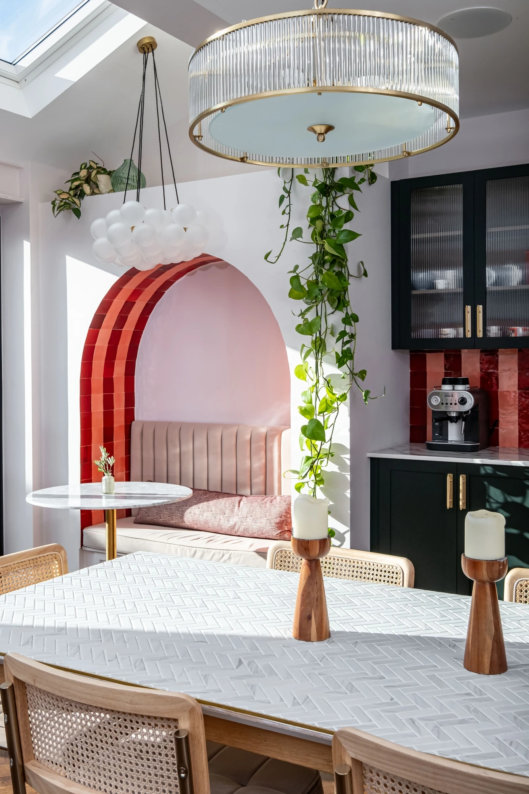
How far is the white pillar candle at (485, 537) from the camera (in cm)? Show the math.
Endpoints: (484, 509), (484, 560)
True size ≈ 10.9 cm
Apparent size = 560 − 509 = 51 px
Focal length ≈ 730 px
Depth = focal length × true size / apparent size = 730 × 10.9 / 51 = 156.0 cm
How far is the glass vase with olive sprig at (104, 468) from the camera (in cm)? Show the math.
Endpoints: (103, 446), (103, 494)
True size ≈ 24.4 cm
Apparent size = 494 − 446 = 48 px
Depth = focal length × true size / apparent size = 730 × 24.4 / 48 = 371.1 cm
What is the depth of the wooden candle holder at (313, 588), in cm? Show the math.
Endpoints: (310, 539), (310, 641)
True size ≈ 24.4 cm
Apparent size = 641 − 539 = 102 px
Depth = focal length × true size / apparent size = 730 × 24.4 / 102 = 174.6 cm
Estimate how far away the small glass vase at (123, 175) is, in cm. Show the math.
Endpoints: (110, 179), (145, 179)
True size ≈ 20.7 cm
Apparent size = 145 − 110 = 35 px
Depth = focal length × true size / apparent size = 730 × 20.7 / 35 = 431.7 cm
